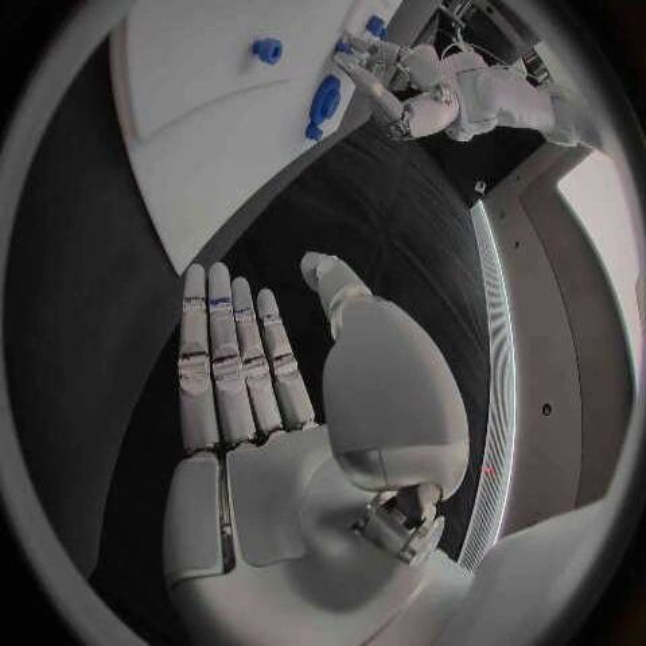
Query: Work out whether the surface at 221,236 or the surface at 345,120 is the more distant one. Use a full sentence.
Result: When the surface at 221,236 and the surface at 345,120 are compared by camera distance, the farther is the surface at 345,120.
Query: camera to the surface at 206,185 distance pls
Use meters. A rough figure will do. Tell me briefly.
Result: The depth at the surface at 206,185 is 0.12m.
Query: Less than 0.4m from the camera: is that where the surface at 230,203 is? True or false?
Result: True
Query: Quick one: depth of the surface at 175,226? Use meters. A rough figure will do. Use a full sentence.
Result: The surface at 175,226 has a depth from the camera of 0.11m.
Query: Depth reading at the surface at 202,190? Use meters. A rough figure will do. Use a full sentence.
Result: From where the picture was taken, the surface at 202,190 is about 0.11m away.
